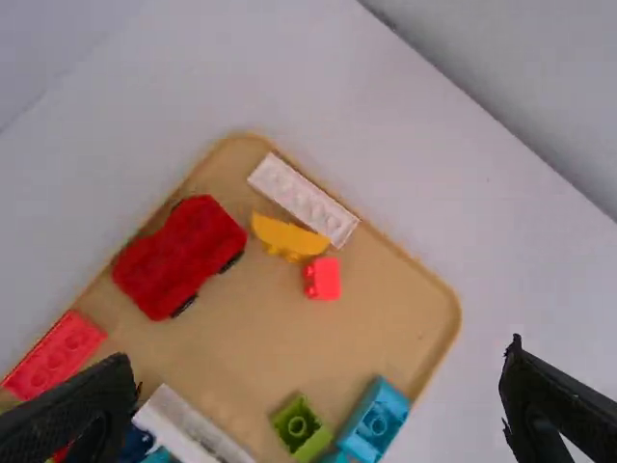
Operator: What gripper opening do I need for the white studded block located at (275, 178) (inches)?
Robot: around 1.2 in
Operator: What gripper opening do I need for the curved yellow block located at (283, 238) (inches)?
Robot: around 1.0 in
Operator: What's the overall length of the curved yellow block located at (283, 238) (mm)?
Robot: around 56 mm
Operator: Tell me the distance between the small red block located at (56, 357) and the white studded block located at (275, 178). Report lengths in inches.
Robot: around 8.4 in
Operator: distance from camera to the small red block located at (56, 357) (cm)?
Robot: around 27.4 cm
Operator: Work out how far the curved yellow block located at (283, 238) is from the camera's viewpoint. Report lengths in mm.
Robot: around 295 mm
